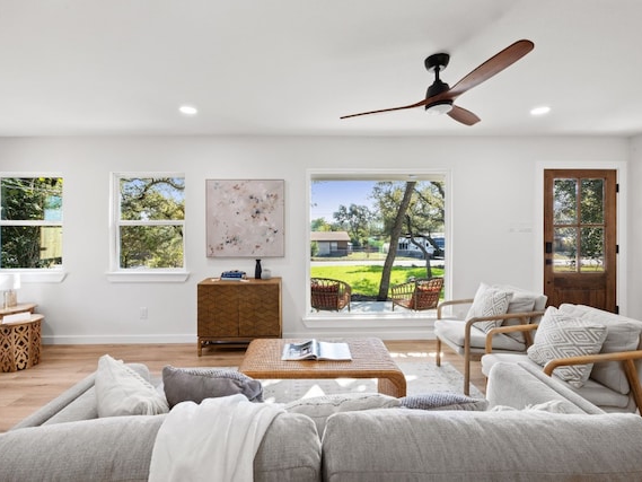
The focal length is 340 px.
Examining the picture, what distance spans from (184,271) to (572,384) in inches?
144

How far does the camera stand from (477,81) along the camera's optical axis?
190 cm

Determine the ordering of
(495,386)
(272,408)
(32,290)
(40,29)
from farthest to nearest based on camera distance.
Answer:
(32,290) → (40,29) → (495,386) → (272,408)

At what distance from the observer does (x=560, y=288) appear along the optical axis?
13.7ft

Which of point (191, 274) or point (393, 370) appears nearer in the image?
point (393, 370)

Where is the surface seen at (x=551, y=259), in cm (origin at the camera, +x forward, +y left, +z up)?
(416, -271, -21)

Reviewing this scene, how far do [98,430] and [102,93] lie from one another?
2.80m

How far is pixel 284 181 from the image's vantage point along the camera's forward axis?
4.02 meters

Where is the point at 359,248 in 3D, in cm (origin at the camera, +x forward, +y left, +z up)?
(429, -47, -10)

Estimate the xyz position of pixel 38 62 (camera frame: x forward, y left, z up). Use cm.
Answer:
(224, 188, 118)

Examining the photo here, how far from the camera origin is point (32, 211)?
158 inches

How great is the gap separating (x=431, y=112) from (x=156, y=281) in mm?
3402

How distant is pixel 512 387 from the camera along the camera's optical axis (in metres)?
1.47

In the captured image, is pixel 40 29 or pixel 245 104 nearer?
pixel 40 29

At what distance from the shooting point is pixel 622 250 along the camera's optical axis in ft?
13.6

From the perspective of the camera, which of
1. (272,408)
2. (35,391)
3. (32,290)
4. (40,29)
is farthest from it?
(32,290)

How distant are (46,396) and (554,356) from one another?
3678 millimetres

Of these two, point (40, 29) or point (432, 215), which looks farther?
point (432, 215)

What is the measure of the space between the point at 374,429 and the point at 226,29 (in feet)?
6.83

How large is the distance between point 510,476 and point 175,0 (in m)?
2.23

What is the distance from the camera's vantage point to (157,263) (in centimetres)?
410

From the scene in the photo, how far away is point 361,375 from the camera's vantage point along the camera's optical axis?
2.11m

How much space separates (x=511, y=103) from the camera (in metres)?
3.07
